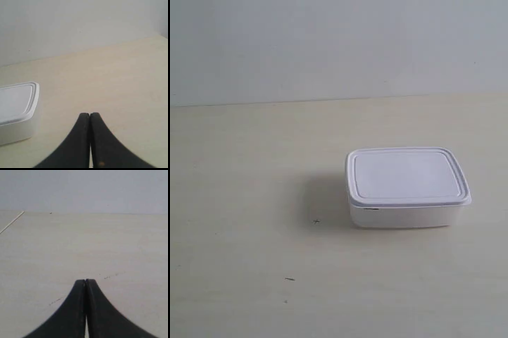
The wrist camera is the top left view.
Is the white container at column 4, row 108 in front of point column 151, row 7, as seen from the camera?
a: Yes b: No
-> a
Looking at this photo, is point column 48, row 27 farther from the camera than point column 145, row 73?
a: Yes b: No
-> a
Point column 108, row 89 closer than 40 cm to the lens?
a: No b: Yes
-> a
